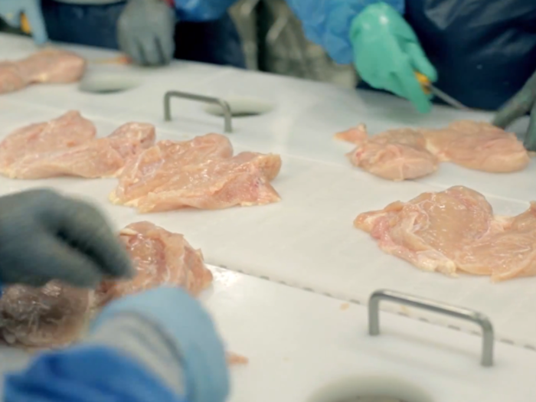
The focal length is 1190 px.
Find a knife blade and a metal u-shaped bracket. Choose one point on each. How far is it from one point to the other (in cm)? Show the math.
Knife blade: at (439, 93), depth ≈ 178.3 cm
Metal u-shaped bracket: at (433, 308), depth ≈ 123.0 cm
Offset in the image plane ≈ 28.6 cm
Depth offset = 178.3 - 123.0 = 55.3 cm
Distance = sqrt(offset in the image plane^2 + depth offset^2) = sqrt(28.6^2 + 55.3^2) = 62.3 cm
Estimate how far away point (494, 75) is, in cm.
178.5
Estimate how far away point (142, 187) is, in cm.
154.8
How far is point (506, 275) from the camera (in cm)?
135.2
